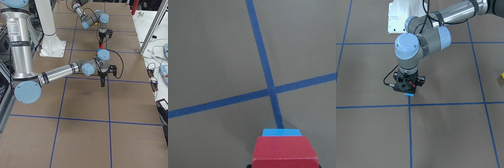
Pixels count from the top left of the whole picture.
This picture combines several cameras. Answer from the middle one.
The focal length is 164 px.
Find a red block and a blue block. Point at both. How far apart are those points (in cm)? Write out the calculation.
Red block: pixel (284, 151), depth: about 14.3 cm
Blue block: pixel (281, 132), depth: about 21.1 cm
Offset in the image plane: about 0.4 cm
Depth offset = 21.1 - 14.3 = 6.8 cm
Straight-line distance = sqrt(offset in the image plane^2 + depth offset^2) = sqrt(0.4^2 + 6.8^2) = 6.8 cm
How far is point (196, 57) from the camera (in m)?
0.23
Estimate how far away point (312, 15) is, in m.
0.23
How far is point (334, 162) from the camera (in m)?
0.23
